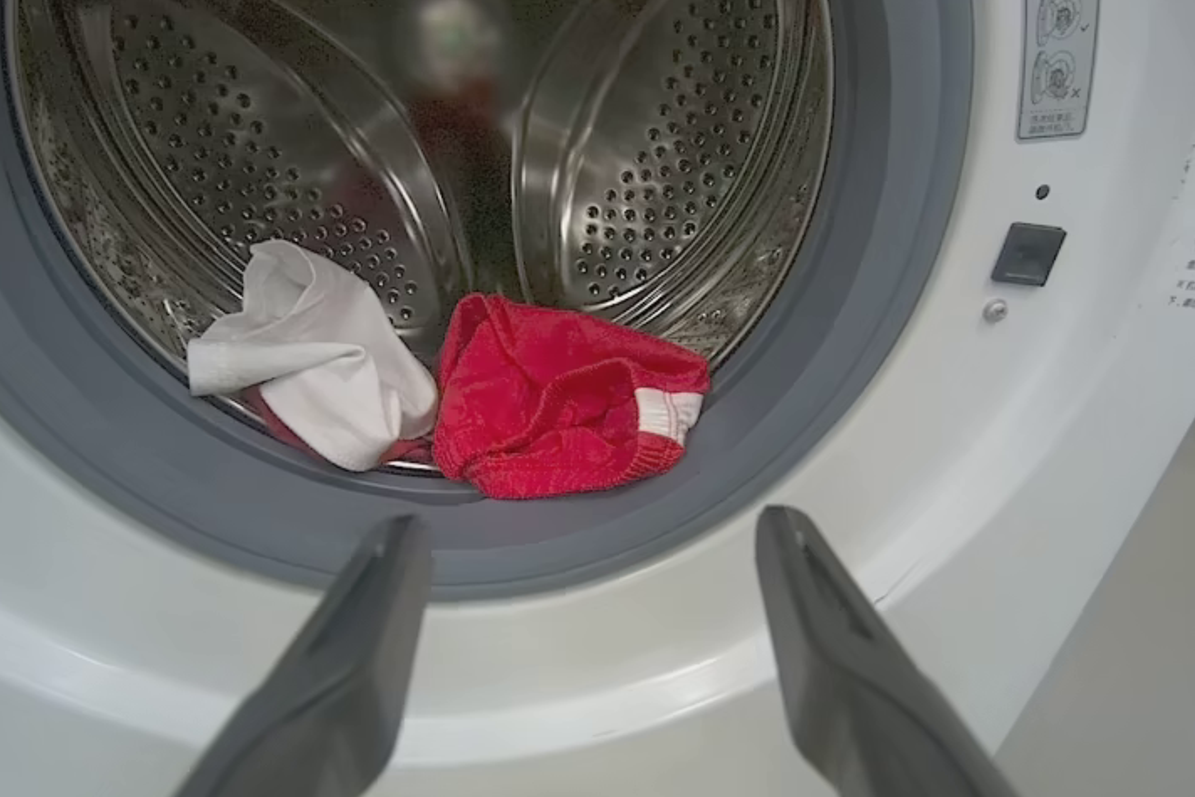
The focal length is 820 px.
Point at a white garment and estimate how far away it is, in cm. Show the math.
Location: (309, 344)
Edges: (235, 313), (436, 414)
Size in the image = √((436 − 235)² + (414 − 313)²) = 225 px
Actual size ≈ 9.9 cm
Distance = focal length × actual size ÷ size in the image = 820 × 9.9 ÷ 225 = 36.1 cm
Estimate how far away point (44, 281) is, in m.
0.285
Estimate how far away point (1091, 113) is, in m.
0.270
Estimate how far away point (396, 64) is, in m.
0.543
